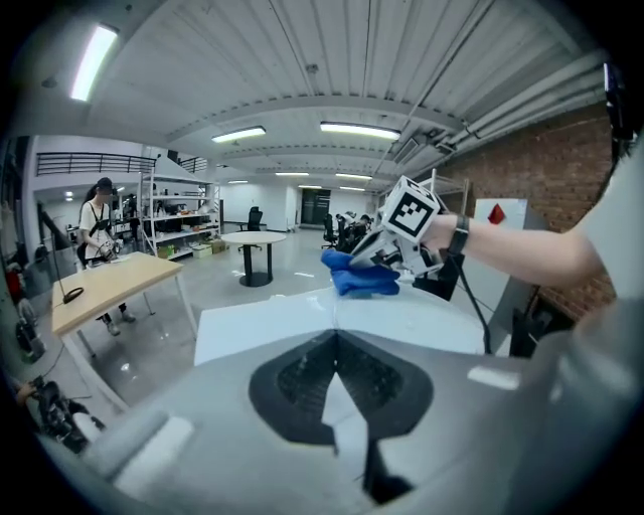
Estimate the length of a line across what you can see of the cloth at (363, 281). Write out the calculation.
True size: about 14.9 cm
Endpoints: (330, 270), (397, 292)
Size in pixels = sqrt((397 - 330)^2 + (292 - 270)^2) = 71 px
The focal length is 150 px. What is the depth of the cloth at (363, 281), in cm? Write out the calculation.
Distance = focal length * true size / size in pixels = 150 * 14.9 / 71 = 31.5 cm
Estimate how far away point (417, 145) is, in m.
2.00
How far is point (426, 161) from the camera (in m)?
2.56
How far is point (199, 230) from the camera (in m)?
3.14
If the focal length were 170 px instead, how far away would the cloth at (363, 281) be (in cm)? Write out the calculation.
Distance = focal length * true size / size in pixels = 170 * 14.9 / 71 = 35.7 cm
